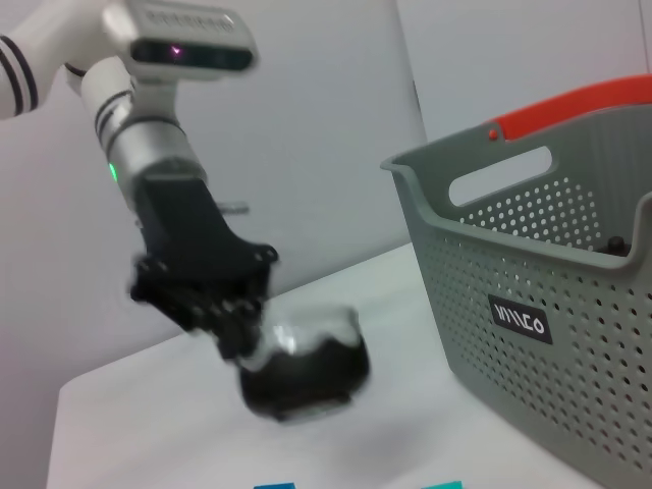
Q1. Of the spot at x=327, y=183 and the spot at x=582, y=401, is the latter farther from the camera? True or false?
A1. False

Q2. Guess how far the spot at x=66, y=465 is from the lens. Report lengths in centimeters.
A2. 60.0 cm

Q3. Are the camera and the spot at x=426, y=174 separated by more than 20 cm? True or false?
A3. True

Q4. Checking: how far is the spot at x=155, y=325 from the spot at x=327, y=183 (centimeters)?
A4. 31.7 cm

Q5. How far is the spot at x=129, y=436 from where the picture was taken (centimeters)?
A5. 61.9 cm

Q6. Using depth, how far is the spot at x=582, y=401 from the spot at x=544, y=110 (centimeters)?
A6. 30.8 cm

